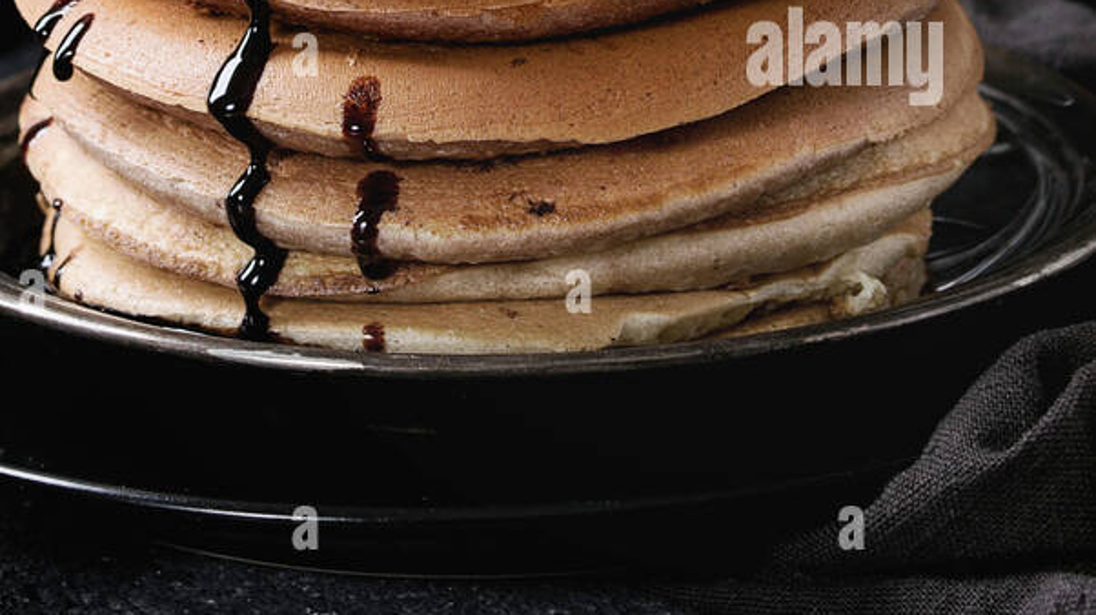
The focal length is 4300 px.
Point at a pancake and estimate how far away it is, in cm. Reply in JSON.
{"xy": [536, 282], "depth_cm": 58.6}
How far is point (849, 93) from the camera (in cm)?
60.4
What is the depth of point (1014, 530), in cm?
58.2
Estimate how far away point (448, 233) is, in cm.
58.3
